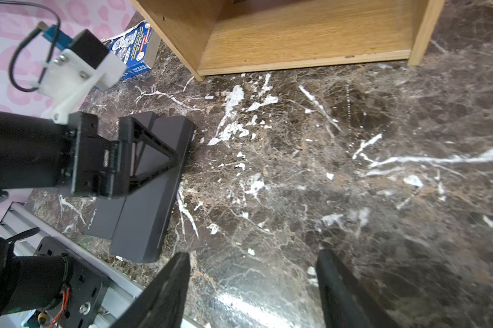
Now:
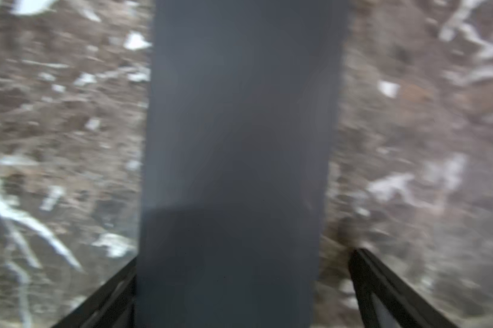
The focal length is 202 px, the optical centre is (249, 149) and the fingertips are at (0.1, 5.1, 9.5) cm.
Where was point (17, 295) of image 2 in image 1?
[173, 245]
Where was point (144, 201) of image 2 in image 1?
[228, 211]
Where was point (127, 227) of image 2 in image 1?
[220, 221]
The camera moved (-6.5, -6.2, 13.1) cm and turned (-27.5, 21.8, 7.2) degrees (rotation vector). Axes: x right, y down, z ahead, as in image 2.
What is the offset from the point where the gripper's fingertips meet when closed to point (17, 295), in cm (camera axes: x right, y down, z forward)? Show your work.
Same point in image 1: (173, 245)
Lens distortion: small
Corrected for the turn = (173, 245) rotated by (27.5, -21.8, -7.2) degrees = (91, 164)
Shift in y = 164 - 295 = -131 px
Pixels from centre = 164 - 149 = 15 px
Depth = (focal length * move down - pixels from centre * move ahead) / shift = (202 * (-6.2) - 15 * 13.1) / (-131) = (-1252.4 - 196.5) / (-131) = -1448.9 / (-131) = 11.1 cm
Right of the camera: about -12.8 cm
Down from the camera: about 7.5 cm
Offset = (right, down, depth) - fingertips = (-12.8, 7.5, 11.1) - (0.1, 5.1, 9.5) = (-12.9, 2.4, 1.6) cm
If I closed now, would that point be between the fingertips? no
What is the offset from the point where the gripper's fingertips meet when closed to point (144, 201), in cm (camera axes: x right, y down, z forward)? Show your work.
Same point in image 1: (228, 211)
Lens distortion: small, but non-square pixels can throw off triangulation
Estimated depth: about 9.3 cm
Right of the camera: about -4.9 cm
Down from the camera: about 2.2 cm
Offset = (right, down, depth) - fingertips = (-4.9, 2.2, 9.3) - (0.1, 5.1, 9.5) = (-5.0, -2.9, -0.2) cm
If I closed now, would that point be between the fingertips? no
